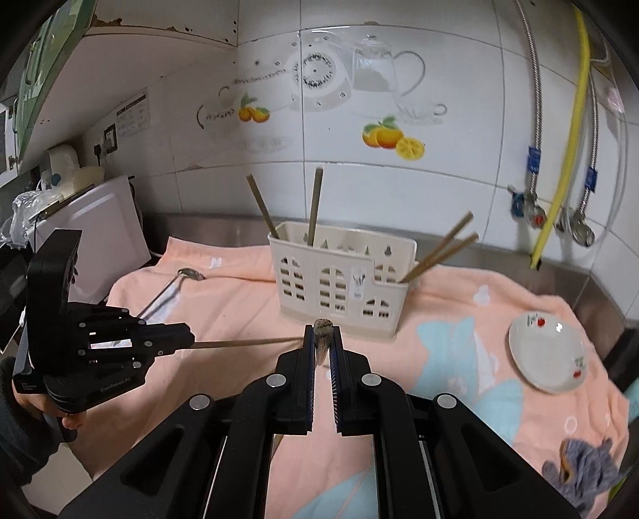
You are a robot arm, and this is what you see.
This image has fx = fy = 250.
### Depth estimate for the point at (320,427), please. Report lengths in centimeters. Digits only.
24.3

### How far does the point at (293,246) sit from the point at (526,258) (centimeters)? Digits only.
41.1

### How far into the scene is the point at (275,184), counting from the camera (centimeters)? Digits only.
43.2

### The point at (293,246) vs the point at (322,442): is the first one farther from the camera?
Yes

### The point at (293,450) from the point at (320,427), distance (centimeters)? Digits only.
4.3

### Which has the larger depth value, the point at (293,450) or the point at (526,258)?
point at (526,258)

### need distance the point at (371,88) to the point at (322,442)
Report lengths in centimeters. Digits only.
48.2

